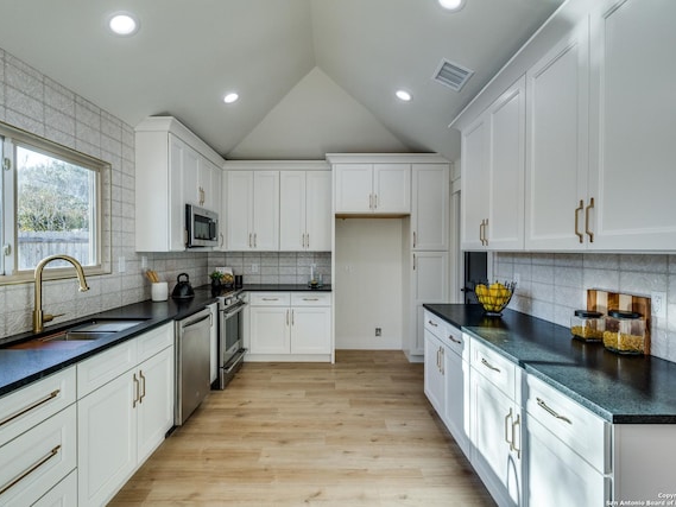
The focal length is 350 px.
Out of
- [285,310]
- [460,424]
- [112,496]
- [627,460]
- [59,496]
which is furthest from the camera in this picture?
[285,310]

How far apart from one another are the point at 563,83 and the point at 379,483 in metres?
2.34

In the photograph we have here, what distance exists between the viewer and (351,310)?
15.9 ft

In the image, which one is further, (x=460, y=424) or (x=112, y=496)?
(x=460, y=424)

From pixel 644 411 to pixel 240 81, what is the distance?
11.3 feet

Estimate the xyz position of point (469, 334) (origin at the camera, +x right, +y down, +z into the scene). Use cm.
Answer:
(78, 48, 210)

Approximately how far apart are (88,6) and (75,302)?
1726 mm

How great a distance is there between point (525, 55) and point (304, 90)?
2614mm

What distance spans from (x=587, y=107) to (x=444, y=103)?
1597 millimetres

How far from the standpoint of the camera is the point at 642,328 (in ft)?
5.21

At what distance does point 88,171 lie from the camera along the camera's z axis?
2470mm

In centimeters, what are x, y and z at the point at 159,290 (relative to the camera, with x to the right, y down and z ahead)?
(-156, 32, 298)

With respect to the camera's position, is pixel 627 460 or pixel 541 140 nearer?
pixel 627 460

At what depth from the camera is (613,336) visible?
1.66 meters

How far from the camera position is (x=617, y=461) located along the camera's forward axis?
1.05m

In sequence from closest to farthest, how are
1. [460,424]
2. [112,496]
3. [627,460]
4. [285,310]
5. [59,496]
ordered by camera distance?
[627,460], [59,496], [112,496], [460,424], [285,310]

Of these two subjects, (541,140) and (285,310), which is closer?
(541,140)

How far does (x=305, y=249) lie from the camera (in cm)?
445

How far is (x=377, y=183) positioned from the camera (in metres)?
4.21

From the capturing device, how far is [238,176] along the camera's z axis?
443 centimetres

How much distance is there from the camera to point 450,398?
246cm

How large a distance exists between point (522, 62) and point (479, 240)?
1166mm

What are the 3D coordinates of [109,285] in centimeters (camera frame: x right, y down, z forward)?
(-173, 24, 257)
